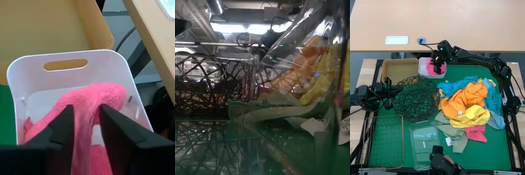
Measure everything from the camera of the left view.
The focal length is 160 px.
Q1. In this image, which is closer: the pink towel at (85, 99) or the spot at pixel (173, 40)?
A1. the pink towel at (85, 99)

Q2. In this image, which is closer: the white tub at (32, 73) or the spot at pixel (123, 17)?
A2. the white tub at (32, 73)

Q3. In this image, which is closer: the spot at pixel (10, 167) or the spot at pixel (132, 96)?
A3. the spot at pixel (10, 167)

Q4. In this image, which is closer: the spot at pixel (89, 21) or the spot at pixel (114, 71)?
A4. the spot at pixel (114, 71)

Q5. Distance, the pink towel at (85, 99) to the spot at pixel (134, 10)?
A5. about 318 mm

